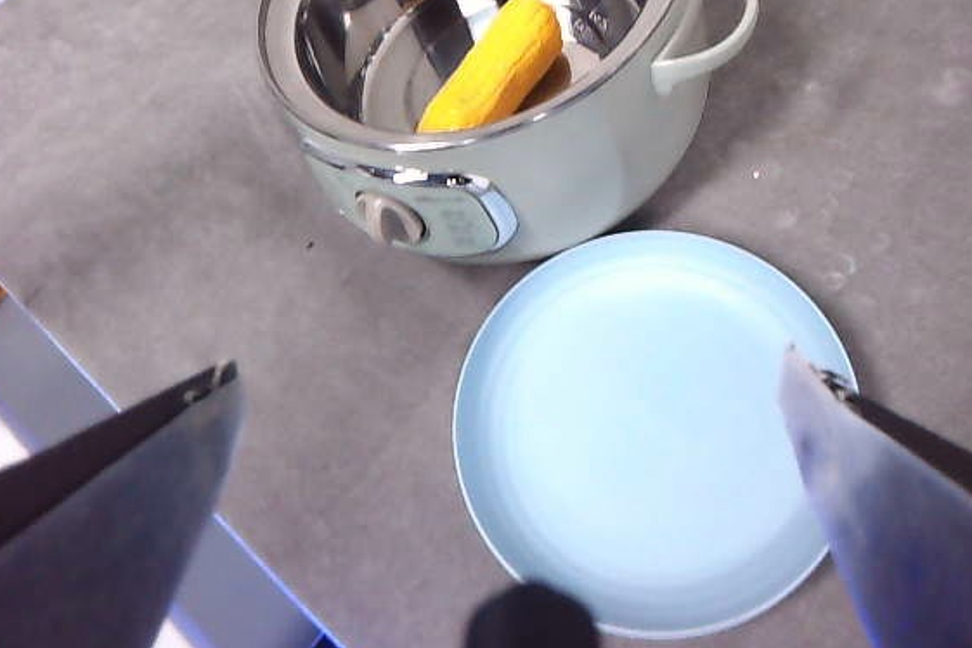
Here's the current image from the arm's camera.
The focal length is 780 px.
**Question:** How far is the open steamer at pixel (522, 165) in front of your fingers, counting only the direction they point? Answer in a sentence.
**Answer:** In the pointing direction, the distance still to close between the jaws and the open steamer is 243 millimetres.

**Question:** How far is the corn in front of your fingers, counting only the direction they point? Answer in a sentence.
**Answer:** In the pointing direction, the distance still to close between the jaws and the corn is 330 millimetres.

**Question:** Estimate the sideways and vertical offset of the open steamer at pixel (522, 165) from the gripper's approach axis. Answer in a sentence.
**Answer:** To line the gripper up with the open steamer at pixel (522, 165) in its own frame, it should move 2 millimetres right and 33 millimetres down.

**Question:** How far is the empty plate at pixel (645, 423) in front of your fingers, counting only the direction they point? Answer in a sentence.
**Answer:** In the pointing direction, the distance still to close between the jaws and the empty plate is 223 millimetres.

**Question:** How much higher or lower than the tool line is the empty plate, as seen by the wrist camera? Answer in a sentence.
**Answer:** The TCP, moving up or down in the tool frame to center on the empty plate, needs to go 165 millimetres down.

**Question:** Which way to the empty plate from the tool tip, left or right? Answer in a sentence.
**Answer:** To line up with the empty plate, the gripper must shift right.

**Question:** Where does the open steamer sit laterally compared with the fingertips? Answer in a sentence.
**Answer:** The lateral offset of the open steamer from the gripper fingertips is 2 millimetres right.

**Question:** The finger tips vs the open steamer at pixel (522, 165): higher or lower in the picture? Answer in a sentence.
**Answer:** The finger tips are lower in the picture.

